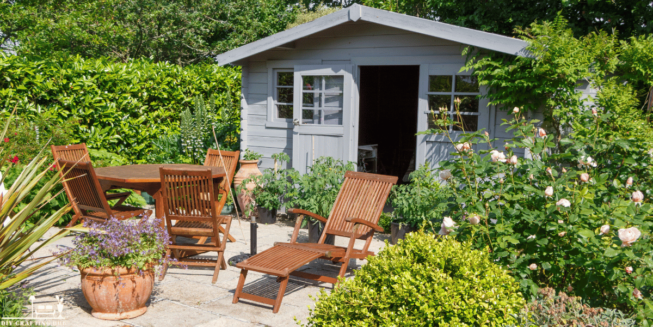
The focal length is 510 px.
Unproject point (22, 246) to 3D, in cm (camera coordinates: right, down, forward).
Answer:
(-181, 49, 302)

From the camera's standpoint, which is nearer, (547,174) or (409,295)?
(409,295)

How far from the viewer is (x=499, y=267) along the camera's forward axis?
280cm

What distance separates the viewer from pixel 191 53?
703 inches

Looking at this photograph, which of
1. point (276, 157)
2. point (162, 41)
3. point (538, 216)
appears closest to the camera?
point (538, 216)

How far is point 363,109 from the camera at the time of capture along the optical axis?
998 centimetres

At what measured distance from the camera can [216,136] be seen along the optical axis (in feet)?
30.7

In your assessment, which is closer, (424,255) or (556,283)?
(424,255)

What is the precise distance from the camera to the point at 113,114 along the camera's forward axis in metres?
8.80

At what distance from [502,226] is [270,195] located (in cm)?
432

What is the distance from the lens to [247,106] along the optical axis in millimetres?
8242

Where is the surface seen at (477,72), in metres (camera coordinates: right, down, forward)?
(1.80, -1.09, 6.07)

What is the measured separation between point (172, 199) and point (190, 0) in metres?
13.9

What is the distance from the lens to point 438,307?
7.97 ft

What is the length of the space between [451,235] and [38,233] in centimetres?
245

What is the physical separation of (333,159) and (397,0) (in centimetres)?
800

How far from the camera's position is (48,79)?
802 centimetres

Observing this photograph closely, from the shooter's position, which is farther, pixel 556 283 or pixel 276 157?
pixel 276 157

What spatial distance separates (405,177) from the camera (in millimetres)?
9578

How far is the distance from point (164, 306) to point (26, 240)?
1338mm

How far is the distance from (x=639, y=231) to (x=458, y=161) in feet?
4.18

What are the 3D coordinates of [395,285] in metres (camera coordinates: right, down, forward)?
(0.33, 0.59, 2.47)

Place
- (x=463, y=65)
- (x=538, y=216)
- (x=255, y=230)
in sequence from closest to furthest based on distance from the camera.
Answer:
1. (x=538, y=216)
2. (x=255, y=230)
3. (x=463, y=65)
